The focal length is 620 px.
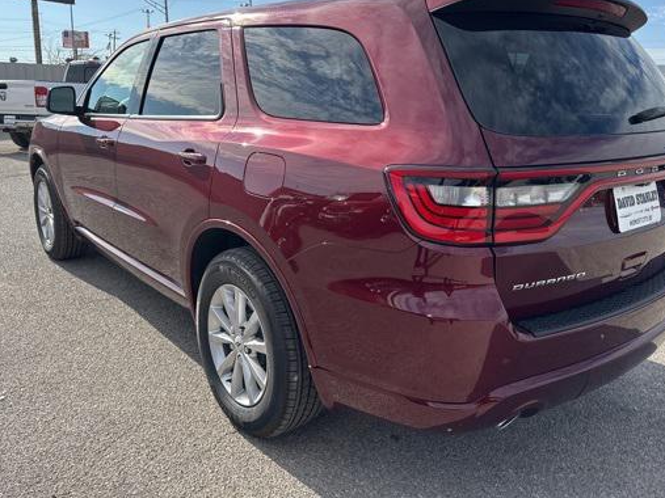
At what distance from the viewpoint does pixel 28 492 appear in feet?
7.91

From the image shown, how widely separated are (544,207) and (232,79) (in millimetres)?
1579

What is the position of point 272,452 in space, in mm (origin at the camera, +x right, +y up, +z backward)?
(-257, -869, -2686)

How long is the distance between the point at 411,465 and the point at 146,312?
7.55 feet

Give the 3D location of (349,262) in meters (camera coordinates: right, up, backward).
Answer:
(0.06, -0.05, -2.08)

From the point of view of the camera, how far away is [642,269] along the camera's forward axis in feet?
7.98

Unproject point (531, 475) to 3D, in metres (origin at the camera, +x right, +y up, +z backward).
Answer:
(0.81, -0.92, -2.54)

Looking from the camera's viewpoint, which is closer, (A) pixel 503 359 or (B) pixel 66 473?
(A) pixel 503 359

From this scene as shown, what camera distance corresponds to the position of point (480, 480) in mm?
2513

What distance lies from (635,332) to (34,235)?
18.8 ft

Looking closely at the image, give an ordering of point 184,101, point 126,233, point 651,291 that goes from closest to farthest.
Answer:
point 651,291 < point 184,101 < point 126,233

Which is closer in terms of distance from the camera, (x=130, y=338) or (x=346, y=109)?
(x=346, y=109)

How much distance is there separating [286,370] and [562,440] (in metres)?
1.30

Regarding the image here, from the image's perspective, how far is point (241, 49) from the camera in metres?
2.83

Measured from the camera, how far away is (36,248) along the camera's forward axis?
226 inches

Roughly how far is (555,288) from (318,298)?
32.1 inches

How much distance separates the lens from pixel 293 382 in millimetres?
2467

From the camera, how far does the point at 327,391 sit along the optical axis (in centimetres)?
234

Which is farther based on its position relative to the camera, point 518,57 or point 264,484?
point 264,484

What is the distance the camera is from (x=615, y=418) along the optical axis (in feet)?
9.65

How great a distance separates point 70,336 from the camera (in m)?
3.83

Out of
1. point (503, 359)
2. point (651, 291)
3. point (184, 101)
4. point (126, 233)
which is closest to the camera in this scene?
point (503, 359)

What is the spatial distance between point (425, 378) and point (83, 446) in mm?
1587
